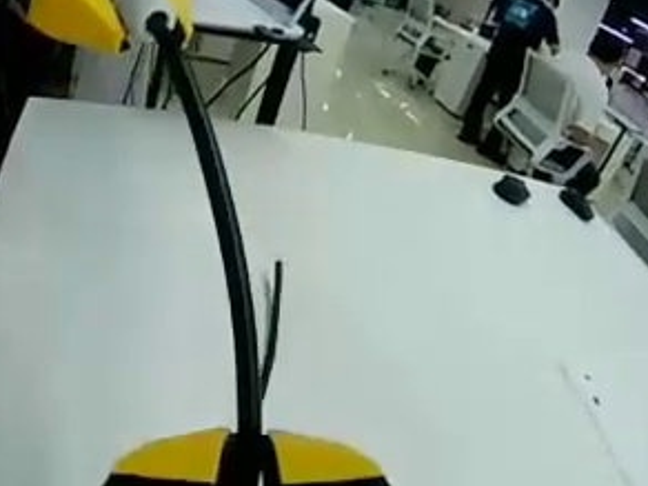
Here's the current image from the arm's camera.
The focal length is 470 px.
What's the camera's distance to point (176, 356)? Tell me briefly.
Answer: 0.311 meters from the camera.
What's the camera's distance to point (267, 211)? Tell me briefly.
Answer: 0.495 meters from the camera.
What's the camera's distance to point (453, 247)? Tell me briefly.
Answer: 0.594 meters from the camera.
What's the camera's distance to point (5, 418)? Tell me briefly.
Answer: 0.219 meters from the camera.
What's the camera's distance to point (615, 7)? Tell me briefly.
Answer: 4.993 meters from the camera.
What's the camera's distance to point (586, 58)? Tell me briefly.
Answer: 2.158 meters from the camera.
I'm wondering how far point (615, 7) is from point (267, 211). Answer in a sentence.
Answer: The distance is about 6.950 meters.
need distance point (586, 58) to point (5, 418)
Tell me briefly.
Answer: Best guess: 2.790 meters.
